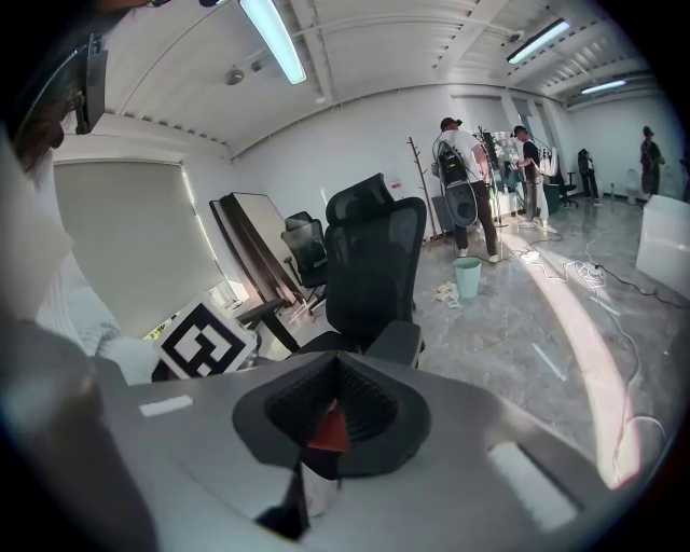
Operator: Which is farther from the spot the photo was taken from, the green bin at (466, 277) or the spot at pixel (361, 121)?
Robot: It would be the spot at pixel (361, 121).
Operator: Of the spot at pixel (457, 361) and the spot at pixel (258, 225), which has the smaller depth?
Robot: The spot at pixel (457, 361).
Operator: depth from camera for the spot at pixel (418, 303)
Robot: Around 1.43 m.
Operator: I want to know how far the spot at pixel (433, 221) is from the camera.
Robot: 2.48 m.
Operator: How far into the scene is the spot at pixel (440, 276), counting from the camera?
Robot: 1.68 m from the camera.
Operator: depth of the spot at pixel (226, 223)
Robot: The camera is 2.00 m from the spot at pixel (226, 223).
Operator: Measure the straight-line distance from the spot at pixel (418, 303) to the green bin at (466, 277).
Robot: Somewhere around 0.48 m.
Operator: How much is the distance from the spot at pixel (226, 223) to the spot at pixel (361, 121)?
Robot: It comes to 2.67 m.
